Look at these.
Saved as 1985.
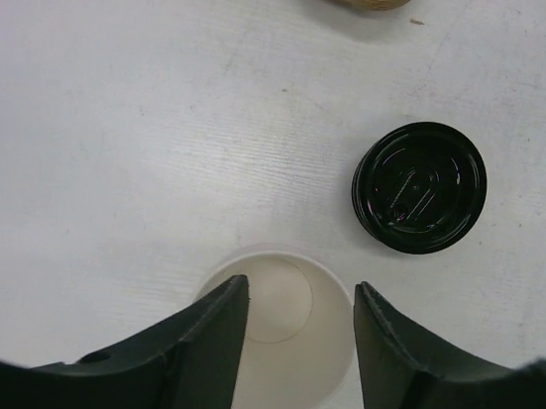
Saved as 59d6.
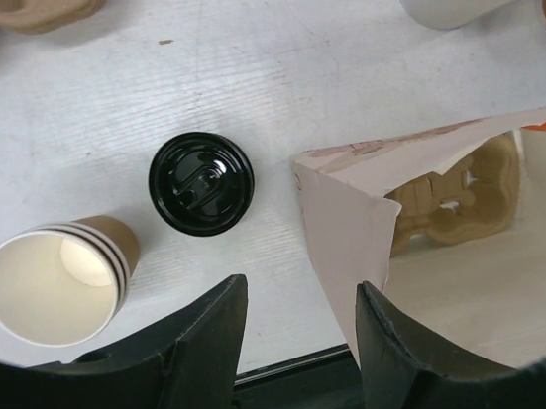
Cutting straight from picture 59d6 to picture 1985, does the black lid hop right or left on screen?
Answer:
right
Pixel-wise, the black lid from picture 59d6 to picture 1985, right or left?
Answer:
right
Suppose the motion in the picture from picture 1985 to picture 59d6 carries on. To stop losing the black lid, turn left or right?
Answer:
left
